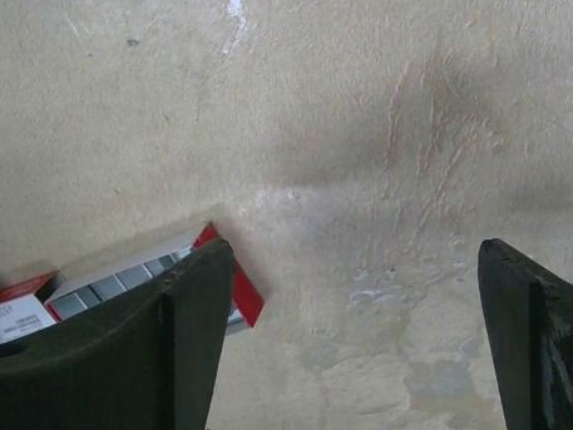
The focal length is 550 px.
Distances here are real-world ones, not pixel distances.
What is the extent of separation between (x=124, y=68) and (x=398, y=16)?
0.267ft

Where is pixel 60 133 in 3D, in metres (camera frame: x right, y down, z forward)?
(-0.071, -0.026, 0.182)

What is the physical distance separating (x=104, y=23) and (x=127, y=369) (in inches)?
4.34

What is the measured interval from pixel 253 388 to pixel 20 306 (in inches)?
3.47

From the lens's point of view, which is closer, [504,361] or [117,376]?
[117,376]

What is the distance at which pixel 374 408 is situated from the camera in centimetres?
20.9

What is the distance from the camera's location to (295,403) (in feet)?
0.713

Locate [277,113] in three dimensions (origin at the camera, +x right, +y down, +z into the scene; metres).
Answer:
(-0.002, -0.030, 0.160)

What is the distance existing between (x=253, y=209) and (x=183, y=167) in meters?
0.026

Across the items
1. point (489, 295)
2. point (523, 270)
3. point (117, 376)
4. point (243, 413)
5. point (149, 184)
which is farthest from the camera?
point (243, 413)

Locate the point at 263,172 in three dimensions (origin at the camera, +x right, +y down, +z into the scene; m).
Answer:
(-0.006, -0.013, 0.171)

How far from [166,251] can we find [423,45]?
10.4cm

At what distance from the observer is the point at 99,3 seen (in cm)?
15.8

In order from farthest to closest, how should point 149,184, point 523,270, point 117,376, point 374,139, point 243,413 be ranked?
point 243,413 → point 149,184 → point 374,139 → point 523,270 → point 117,376

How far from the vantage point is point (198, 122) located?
16.8 centimetres

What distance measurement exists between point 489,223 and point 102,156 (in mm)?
124

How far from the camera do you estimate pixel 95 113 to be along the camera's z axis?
17.6cm

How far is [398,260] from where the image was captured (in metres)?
0.174

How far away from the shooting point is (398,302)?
0.183 meters

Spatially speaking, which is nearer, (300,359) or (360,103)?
(360,103)

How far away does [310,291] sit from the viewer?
189 millimetres

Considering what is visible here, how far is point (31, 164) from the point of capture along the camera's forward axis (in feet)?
0.627

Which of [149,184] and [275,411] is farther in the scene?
[275,411]
